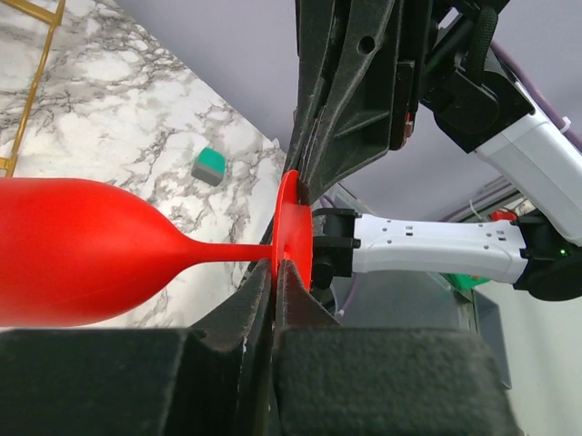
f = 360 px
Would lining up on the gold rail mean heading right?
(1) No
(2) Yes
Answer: 1
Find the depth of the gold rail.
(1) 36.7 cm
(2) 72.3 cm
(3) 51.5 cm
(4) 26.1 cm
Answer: 1
